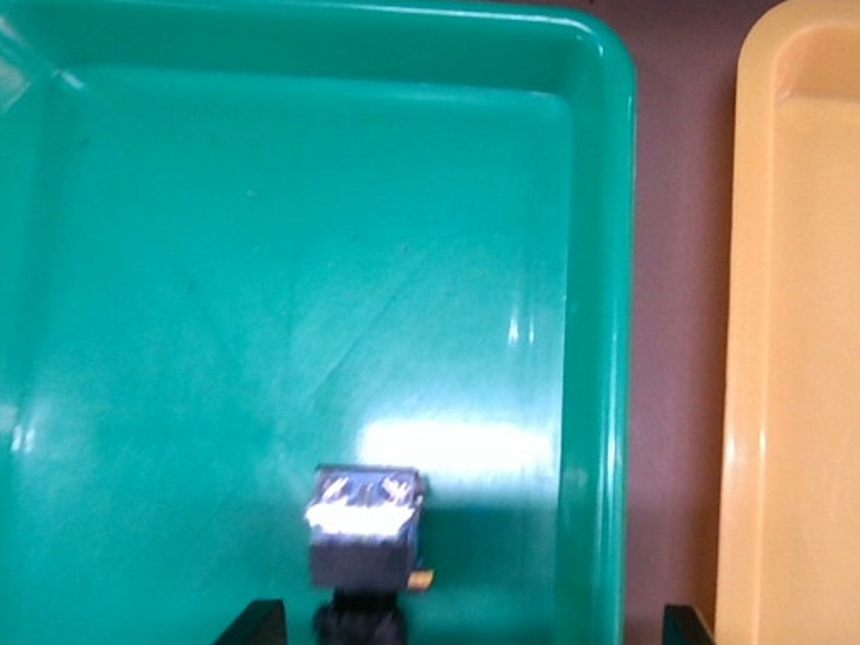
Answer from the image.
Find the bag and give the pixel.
No bag in this image.
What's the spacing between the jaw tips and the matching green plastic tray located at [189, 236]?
Approx. 0.187 metres.
